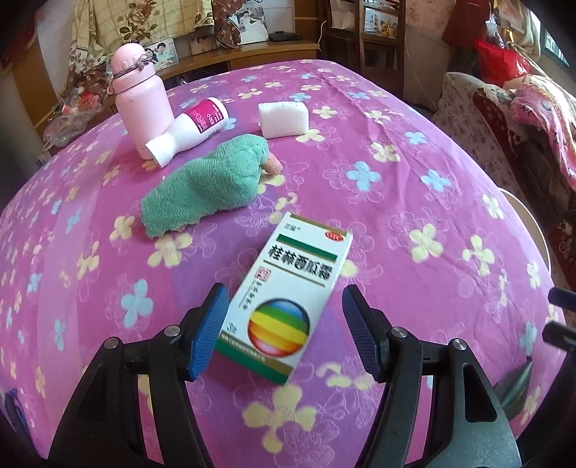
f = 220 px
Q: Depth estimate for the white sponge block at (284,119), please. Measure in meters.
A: 0.24 meters.
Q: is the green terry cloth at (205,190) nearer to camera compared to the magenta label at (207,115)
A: Yep.
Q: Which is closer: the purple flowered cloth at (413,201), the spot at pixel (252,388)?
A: The spot at pixel (252,388).
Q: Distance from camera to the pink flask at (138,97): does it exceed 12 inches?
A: Nope.
